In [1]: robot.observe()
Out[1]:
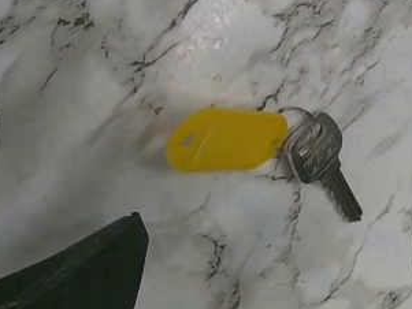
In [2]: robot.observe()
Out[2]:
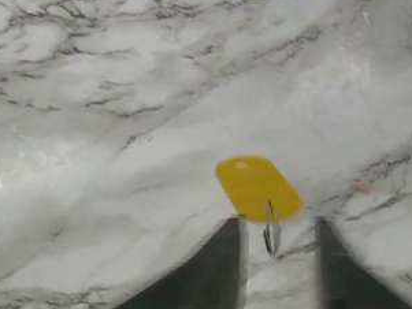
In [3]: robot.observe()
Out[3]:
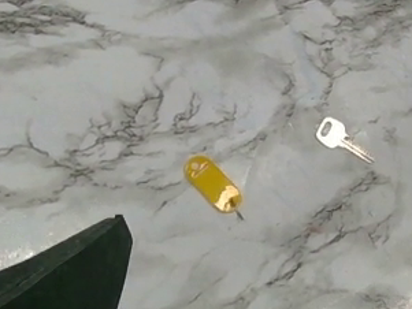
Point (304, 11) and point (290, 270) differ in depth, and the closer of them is point (290, 270).
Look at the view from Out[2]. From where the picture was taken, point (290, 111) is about 0.242 m away.
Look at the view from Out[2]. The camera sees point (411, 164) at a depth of 0.259 m.
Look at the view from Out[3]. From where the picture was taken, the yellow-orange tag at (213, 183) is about 0.394 m away.
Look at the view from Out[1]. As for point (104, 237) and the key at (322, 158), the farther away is the key at (322, 158).
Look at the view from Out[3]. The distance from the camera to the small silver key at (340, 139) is 0.422 m.
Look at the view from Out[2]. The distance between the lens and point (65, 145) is 0.235 m.
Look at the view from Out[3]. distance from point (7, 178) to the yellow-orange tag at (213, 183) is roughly 0.134 m
